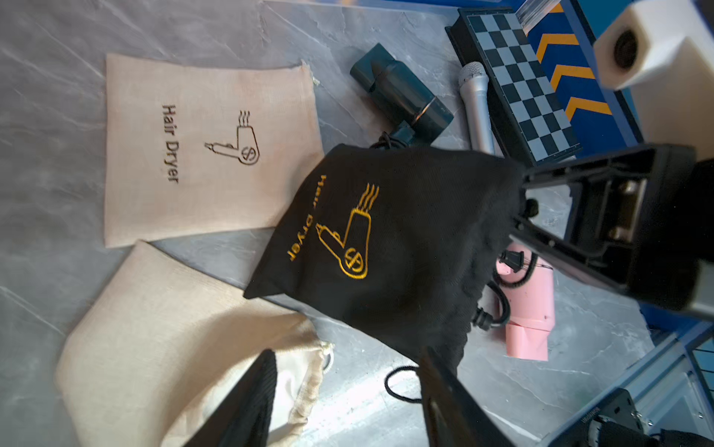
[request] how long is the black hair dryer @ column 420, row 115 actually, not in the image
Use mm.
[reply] My estimate is 154mm.
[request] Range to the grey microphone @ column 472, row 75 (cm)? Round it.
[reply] I'd estimate 43cm.
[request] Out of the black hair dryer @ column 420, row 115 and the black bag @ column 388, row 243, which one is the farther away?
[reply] The black hair dryer sits farther back.
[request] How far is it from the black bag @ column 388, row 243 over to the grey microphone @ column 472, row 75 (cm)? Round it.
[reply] Looks like 40cm.
